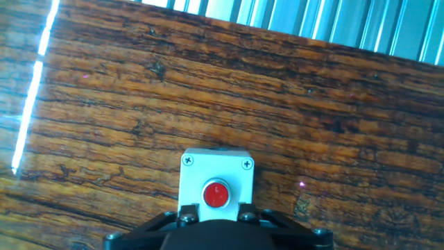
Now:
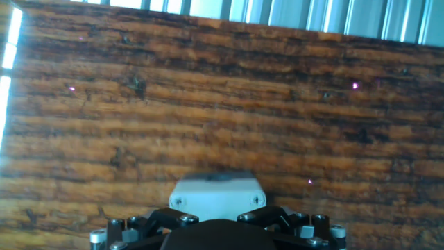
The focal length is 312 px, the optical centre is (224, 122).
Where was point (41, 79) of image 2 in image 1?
[82, 58]
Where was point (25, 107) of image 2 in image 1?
[66, 79]
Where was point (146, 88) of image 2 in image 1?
[166, 72]
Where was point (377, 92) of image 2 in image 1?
[351, 91]
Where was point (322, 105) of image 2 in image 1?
[306, 98]
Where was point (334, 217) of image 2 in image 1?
[308, 191]
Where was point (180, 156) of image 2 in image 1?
[189, 131]
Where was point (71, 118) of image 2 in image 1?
[103, 92]
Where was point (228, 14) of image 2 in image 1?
[236, 19]
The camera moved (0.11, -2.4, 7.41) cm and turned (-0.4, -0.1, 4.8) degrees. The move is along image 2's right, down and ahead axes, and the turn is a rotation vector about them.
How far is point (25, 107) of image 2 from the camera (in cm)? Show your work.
Same point in image 1: (66, 79)
Lens distortion: small
Corrected for the turn = (66, 79) rotated by (0.4, 0.1, -4.8) degrees = (63, 90)
Parallax in x = 63 - 25 = 38 px
Pixels from centre = 63 - 224 = -161 px
Depth = (focal length * move right - pixels from centre * move ahead) / parallax = (312 * 0.11 - (-161) * 7.41) / 38 = (34.32 - (-1193.01)) / 38 = 1227.33 / 38 = 32.3 cm
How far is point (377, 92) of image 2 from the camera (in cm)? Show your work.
Same point in image 1: (351, 91)
Lens distortion: small
Corrected for the turn = (351, 91) rotated by (0.4, 0.1, -4.8) degrees = (349, 78)
Parallax in x = 349 - 377 = -28 px
Pixels from centre = 349 - 224 = 125 px
Depth = (focal length * move right - pixels from centre * move ahead) / parallax = (312 * 0.11 - 125 * 7.41) / (-28) = (34.32 - 926.25) / (-28) = -891.93 / (-28) = 31.9 cm
